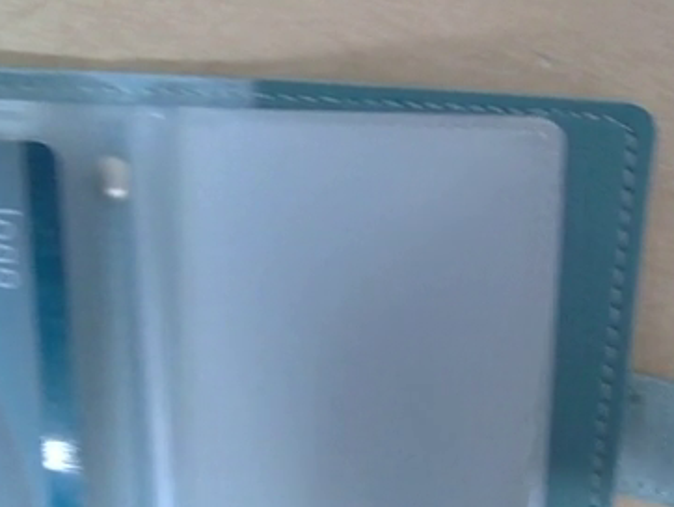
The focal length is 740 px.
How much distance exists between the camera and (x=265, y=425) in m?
0.115

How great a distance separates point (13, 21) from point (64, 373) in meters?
0.053

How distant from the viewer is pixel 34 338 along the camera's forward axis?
116 mm

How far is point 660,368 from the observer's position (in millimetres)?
113

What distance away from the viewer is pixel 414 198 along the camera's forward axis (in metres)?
0.107

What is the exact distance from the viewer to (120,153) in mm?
111

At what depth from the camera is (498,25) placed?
0.355 feet

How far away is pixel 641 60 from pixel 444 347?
52mm

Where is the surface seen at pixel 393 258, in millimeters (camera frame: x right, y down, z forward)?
(9, 1, 109)

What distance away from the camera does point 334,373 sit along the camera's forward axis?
0.370 feet

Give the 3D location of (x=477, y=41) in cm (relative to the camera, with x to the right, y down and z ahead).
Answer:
(2.1, -3.1, 10.9)

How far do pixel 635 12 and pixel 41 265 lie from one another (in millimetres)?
94

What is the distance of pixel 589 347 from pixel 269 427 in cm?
5.1

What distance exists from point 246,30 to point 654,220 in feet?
0.224

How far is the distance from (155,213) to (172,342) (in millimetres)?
20

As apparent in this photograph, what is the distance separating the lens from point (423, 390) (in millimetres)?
111

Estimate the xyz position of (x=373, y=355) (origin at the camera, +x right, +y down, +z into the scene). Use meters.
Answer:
(0.006, 0.015, 0.111)

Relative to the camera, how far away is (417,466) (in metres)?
0.113
